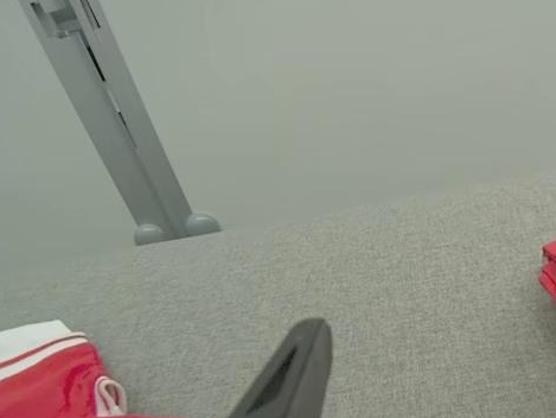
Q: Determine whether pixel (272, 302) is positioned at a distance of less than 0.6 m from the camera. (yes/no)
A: yes
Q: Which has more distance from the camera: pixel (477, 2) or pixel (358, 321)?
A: pixel (477, 2)
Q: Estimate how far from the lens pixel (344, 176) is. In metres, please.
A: approximately 0.740 m
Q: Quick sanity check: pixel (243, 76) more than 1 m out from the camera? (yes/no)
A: no
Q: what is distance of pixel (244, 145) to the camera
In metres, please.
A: approximately 0.740 m
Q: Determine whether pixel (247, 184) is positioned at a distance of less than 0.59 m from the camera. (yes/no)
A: no
